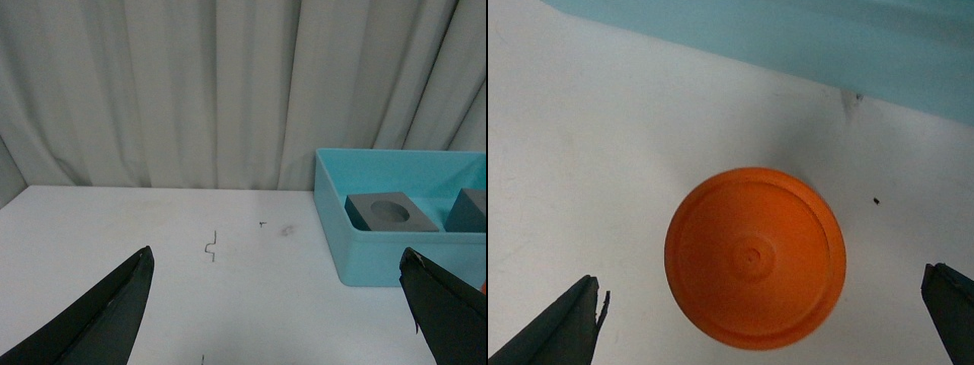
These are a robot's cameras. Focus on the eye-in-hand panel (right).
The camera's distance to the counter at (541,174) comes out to 201 mm.
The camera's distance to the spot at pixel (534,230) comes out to 203 mm.
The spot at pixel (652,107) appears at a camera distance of 194 mm.
